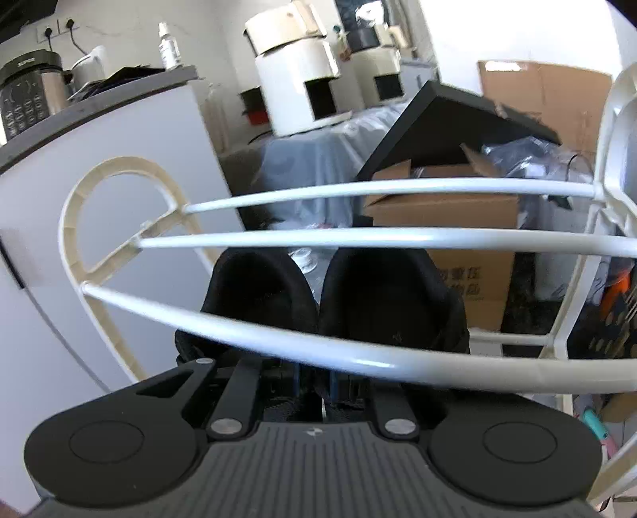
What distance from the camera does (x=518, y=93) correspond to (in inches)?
21.46

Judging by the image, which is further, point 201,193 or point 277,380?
point 201,193

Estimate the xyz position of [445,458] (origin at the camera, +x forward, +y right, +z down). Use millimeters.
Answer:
(46, 26, 37)

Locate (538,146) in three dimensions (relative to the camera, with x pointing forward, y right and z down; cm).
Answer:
(44.7, 46.9, -25.9)

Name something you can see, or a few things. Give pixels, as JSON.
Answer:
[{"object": "white shoe rack", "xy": [358, 243]}]

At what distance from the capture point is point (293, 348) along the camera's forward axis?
8.0cm

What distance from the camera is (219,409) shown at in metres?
0.061

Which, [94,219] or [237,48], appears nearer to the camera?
[94,219]

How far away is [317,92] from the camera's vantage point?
65.3 cm

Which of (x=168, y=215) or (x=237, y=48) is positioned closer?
(x=168, y=215)

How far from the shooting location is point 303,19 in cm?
51.5

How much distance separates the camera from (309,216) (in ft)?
2.430

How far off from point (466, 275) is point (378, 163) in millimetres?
283

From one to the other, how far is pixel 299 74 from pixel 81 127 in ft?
1.622

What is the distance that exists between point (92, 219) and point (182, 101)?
296mm

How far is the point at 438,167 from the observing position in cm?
54.7

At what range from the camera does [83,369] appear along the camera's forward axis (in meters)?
0.407

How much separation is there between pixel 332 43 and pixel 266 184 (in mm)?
566
